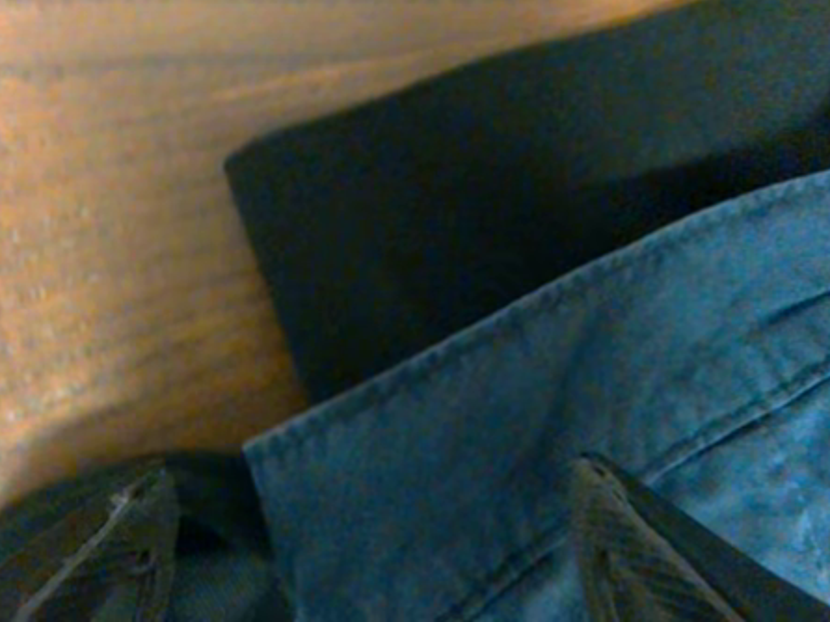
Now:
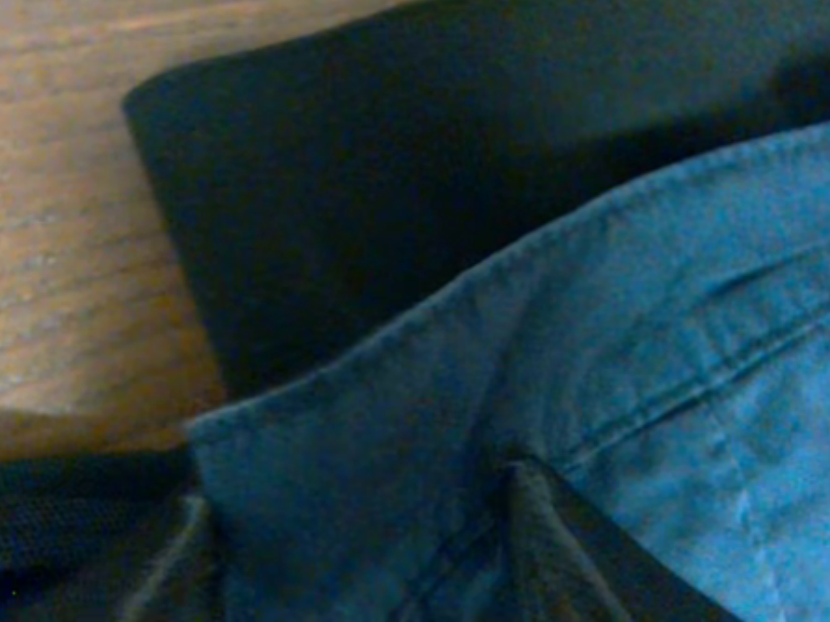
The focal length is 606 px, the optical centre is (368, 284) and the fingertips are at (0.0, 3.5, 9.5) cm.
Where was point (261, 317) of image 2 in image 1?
[338, 345]
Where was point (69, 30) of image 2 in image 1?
[181, 101]
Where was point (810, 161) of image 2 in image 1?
out of view
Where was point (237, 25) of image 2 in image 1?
[318, 90]
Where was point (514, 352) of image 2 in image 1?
[573, 376]
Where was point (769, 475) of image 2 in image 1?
[829, 497]
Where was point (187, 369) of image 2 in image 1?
[278, 391]
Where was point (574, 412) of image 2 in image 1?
[639, 436]
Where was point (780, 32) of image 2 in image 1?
[828, 70]
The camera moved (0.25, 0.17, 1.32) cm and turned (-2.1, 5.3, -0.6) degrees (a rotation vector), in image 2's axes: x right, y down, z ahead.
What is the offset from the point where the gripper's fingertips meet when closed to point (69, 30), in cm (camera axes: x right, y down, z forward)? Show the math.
Match in image 1: (181, 101)
Lens distortion: small
Corrected for the turn = (181, 101) rotated by (2.1, -5.3, 0.6) degrees = (117, 67)
Shift in x = 117 − 69 = 48 px
Pixels from centre = 117 − 368 = -251 px
Depth = (focal length × move right − pixels from centre × move ahead) / shift = (606 × 0.25 − (-251) × 1.32) / 48 = (151.5 − (-331.32)) / 48 = 482.82 / 48 = 10.1 cm
Right of the camera = (x − centre x) × depth / focal length = (69 − 368) × 10.1 / 606 = -5.0 cm
Down from the camera = (y − centre y) × depth / focal length = (30 − 284) × 10.1 / 606 = -4.2 cm
Offset = (right, down, depth) − fingertips = (-5.0, -4.2, 10.1) − (0.0, 3.5, 9.5) = (-5.0, -7.7, 0.6) cm
Would the fingertips close on that exact spot? no
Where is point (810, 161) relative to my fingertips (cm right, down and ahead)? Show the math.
Match in image 1: out of view, so can't triangulate
Estimated depth ≈ 11.3 cm
Right of the camera ≈ 8.4 cm
Down from the camera ≈ -2.3 cm
Offset = (right, down, depth) − fingertips = (8.4, -2.3, 11.3) − (0.0, 3.5, 9.5) = (8.4, -5.8, 1.8) cm
Would the fingertips close on that exact spot? no
